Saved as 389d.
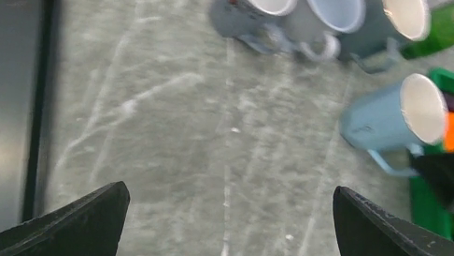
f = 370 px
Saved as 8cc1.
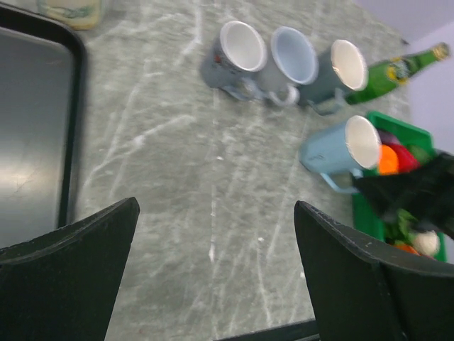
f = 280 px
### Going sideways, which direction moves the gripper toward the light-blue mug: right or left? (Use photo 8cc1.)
right

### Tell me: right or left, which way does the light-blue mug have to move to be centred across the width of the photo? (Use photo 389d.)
left

